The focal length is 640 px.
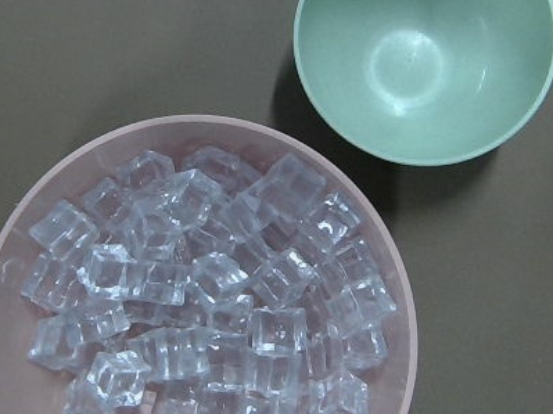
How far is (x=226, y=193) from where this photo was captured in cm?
32.1

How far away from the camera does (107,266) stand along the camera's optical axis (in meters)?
0.32

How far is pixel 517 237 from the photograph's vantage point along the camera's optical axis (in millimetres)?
375

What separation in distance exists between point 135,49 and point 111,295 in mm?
159

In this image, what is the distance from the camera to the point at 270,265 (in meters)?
0.33

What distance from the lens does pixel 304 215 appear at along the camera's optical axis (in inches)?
12.11

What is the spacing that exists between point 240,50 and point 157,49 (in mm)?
52

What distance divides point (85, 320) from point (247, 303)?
3.21 inches

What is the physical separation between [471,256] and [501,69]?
0.353ft

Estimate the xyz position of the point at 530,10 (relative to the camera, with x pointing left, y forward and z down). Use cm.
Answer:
(-13.3, 33.4, -10.3)

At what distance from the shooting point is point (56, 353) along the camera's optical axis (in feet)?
1.06

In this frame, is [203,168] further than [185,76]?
No

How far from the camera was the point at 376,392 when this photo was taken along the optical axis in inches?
12.26

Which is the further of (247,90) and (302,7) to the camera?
(247,90)

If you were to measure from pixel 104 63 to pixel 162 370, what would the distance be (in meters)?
0.19

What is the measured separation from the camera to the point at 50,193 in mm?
301

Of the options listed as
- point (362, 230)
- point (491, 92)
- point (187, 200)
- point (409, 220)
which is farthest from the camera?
point (409, 220)

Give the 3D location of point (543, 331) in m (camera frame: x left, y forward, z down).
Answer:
(-0.152, 0.372, 0.071)

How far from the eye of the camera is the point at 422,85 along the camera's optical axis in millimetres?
375

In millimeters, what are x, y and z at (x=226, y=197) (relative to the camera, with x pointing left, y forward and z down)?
(25, 319, -5)

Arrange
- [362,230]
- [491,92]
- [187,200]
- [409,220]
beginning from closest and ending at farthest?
[362,230], [187,200], [491,92], [409,220]

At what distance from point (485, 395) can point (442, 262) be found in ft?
0.26
